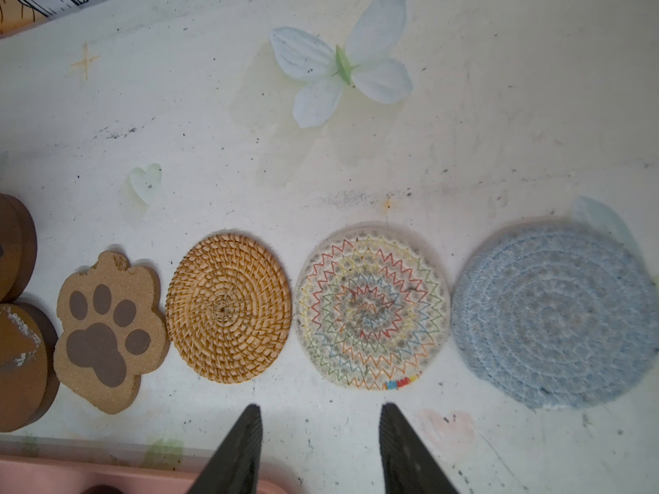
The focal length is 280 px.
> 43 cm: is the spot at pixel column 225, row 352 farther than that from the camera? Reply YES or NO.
NO
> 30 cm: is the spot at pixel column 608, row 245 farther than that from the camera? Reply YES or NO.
NO
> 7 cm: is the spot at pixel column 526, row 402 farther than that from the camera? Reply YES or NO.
YES
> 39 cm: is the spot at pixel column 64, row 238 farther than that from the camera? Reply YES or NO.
NO
